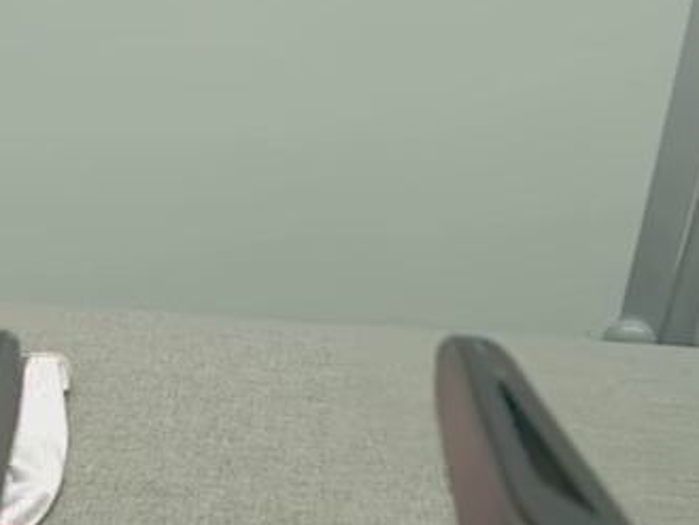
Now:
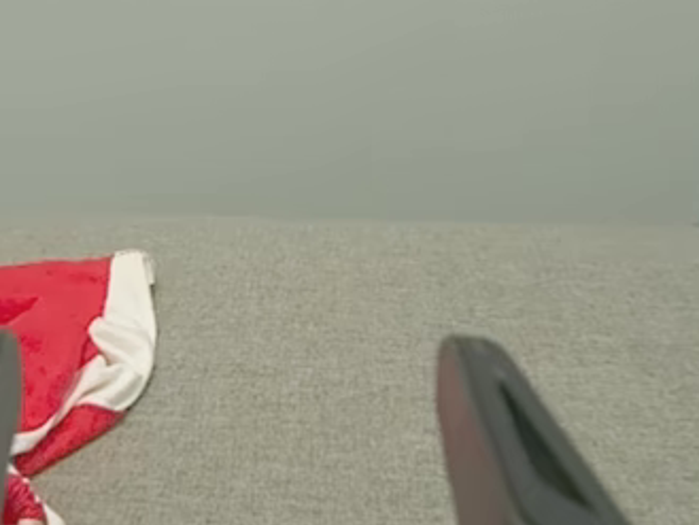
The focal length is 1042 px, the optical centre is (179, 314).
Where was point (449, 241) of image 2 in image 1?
[368, 352]
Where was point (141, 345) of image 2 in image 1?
[50, 459]
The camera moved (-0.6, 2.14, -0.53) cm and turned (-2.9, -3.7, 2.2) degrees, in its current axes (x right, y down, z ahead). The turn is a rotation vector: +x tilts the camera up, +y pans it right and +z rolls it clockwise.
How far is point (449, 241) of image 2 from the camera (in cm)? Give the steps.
In image 1: (368, 352)
Lens distortion: small
Corrected for the turn = (368, 352) rotated by (2.9, 3.7, -2.2) degrees = (439, 291)
Disparity in y = 291 - 241 = 50 px
Pixels from centre = 291 - 314 = -23 px
Depth = (focal length * move down - pixels from centre * move ahead) / disparity = (1042 * 2.14 - (-23) * (-0.53)) / 50 = (2229.88 - 12.19) / 50 = 2217.69 / 50 = 44.4 cm
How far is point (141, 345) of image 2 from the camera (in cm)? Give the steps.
In image 1: (50, 459)
Lens distortion: small
Corrected for the turn = (50, 459) rotated by (2.9, 3.7, -2.2) degrees = (123, 408)
Disparity in y = 408 - 345 = 63 px
Pixels from centre = 408 - 314 = 94 px
Depth = (focal length * move down - pixels from centre * move ahead) / disparity = (1042 * 2.14 - 94 * (-0.53)) / 63 = (2229.88 - (-49.82)) / 63 = 2279.7 / 63 = 36.2 cm
